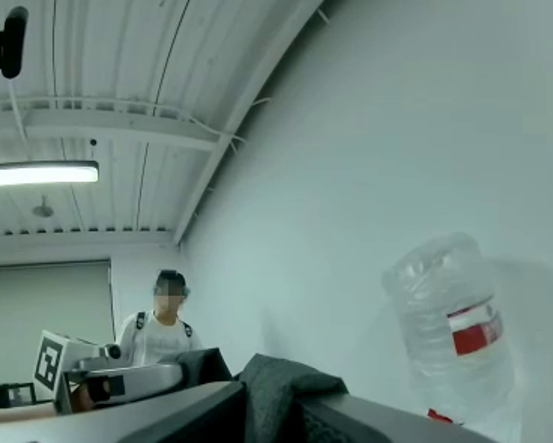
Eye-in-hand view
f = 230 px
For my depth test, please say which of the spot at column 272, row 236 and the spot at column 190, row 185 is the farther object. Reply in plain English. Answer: the spot at column 190, row 185
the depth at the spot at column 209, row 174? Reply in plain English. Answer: Around 2.19 m.
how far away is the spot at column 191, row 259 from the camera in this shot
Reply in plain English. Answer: Looks like 2.81 m.
